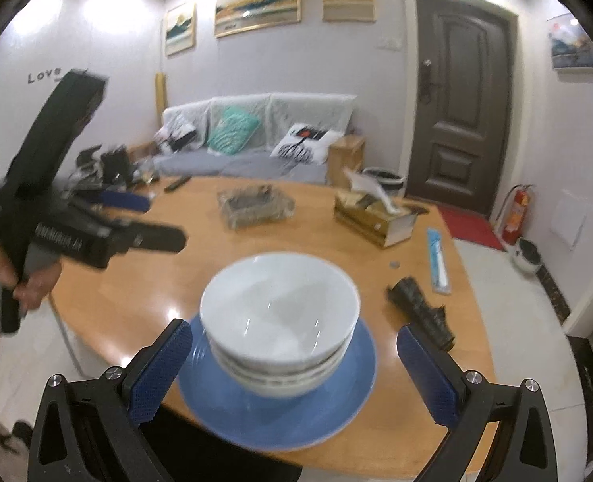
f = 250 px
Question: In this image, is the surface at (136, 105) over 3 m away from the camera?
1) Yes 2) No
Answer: 2

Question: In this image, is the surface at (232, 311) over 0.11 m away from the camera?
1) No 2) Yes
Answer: 2

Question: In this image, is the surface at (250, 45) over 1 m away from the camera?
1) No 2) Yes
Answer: 2

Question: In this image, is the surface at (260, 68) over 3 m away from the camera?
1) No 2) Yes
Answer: 1

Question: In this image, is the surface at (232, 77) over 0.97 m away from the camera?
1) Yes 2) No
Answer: 1

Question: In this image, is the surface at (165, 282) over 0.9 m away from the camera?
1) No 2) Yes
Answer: 1

